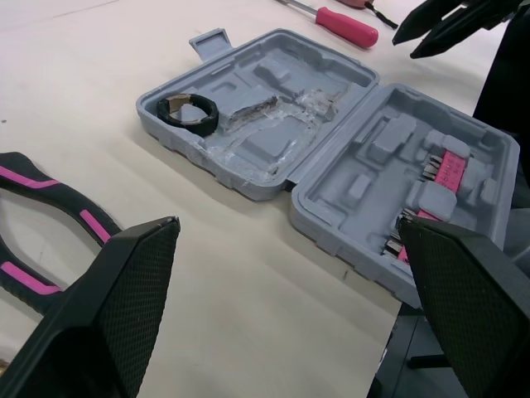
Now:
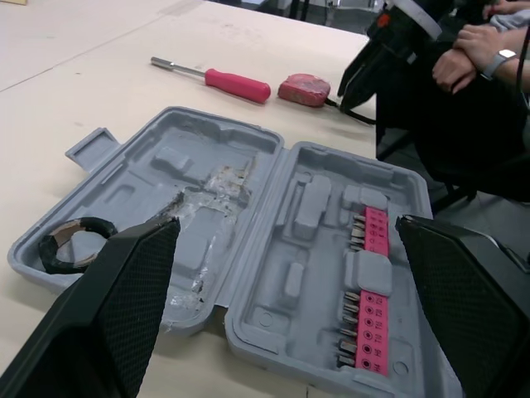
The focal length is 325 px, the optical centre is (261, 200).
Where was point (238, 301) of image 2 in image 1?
[307, 181]
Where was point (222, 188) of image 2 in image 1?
[311, 105]
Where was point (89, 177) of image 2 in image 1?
[202, 66]
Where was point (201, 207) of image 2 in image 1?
[289, 116]
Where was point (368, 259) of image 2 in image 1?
[435, 189]
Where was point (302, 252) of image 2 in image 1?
[372, 172]
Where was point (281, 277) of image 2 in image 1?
[348, 182]
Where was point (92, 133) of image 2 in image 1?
[212, 31]
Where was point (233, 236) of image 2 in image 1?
[313, 142]
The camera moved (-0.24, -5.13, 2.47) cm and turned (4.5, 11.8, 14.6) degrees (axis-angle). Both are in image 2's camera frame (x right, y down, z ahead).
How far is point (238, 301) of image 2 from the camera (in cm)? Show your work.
In image 1: (307, 181)
Lens distortion: small
Without the rotation = (307, 181) rotated by (-4.5, -11.8, -14.6) degrees = (237, 204)
Shift in y = 204 - 301 = -97 px
Pixels from centre = 204 - 200 = 4 px
Depth = (focal length * move down - pixels from centre * move ahead) / shift = (325 * (-5.13) - 4 * 2.47) / (-97) = (-1667.25 - 9.88) / (-97) = -1677.13 / (-97) = 17.3 cm
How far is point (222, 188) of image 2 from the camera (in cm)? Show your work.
In image 1: (311, 105)
Lens distortion: small
Without the rotation = (311, 105) rotated by (-4.5, -11.8, -14.6) degrees = (222, 131)
Shift in y = 131 - 188 = -57 px
Pixels from centre = 131 - 200 = -69 px
Depth = (focal length * move down - pixels from centre * move ahead) / shift = (325 * (-5.13) - (-69) * 2.47) / (-57) = (-1667.25 - (-170.43)) / (-57) = -1496.82 / (-57) = 26.3 cm
